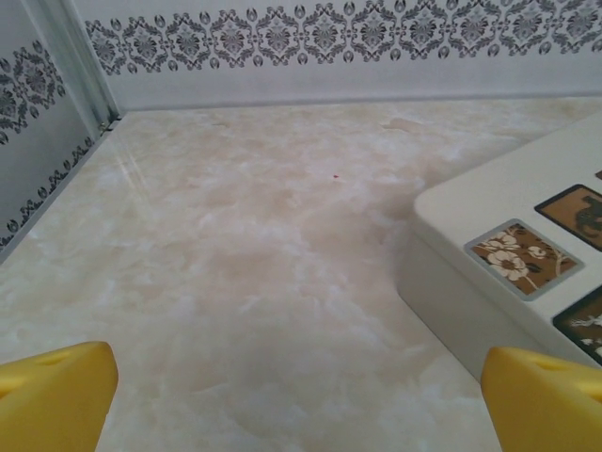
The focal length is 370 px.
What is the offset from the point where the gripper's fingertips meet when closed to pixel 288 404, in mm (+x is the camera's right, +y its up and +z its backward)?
(-5, -70, -125)

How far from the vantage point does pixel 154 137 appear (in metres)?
0.459

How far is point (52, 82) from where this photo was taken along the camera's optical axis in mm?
474

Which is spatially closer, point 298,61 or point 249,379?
point 249,379

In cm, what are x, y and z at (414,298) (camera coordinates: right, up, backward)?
(8.0, -4.7, -24.7)

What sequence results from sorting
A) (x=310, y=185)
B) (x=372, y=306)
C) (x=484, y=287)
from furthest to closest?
(x=310, y=185)
(x=372, y=306)
(x=484, y=287)

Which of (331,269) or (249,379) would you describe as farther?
(331,269)

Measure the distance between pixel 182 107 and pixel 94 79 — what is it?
0.127 m

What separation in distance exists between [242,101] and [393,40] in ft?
0.714

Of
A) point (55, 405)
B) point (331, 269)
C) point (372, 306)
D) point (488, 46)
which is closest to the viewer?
point (55, 405)

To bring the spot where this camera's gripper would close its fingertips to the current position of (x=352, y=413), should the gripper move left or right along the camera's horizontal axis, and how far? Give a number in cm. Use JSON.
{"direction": "right", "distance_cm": 3.2}

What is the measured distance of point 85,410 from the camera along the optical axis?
0.272 feet

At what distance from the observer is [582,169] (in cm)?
21.7

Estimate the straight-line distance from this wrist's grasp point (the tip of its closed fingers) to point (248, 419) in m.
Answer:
0.146

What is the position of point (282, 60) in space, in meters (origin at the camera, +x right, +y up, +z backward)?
(-0.016, 0.223, -0.489)

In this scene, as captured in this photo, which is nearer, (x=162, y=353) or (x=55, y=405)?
(x=55, y=405)

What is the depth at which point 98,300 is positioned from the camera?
28.5cm

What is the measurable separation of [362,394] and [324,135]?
29.3 cm

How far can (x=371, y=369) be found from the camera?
0.230 m

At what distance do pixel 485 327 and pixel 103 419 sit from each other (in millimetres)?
178

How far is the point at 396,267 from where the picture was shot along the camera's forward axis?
0.932 ft

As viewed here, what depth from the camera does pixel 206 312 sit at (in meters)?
0.270

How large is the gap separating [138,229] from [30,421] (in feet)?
0.957

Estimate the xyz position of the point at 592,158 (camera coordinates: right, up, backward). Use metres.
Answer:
(0.182, 0.043, -0.223)

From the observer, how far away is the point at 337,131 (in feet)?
1.416

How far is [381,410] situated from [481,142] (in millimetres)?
304

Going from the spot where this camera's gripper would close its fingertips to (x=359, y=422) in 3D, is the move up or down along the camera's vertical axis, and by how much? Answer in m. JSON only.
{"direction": "down", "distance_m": 0.075}
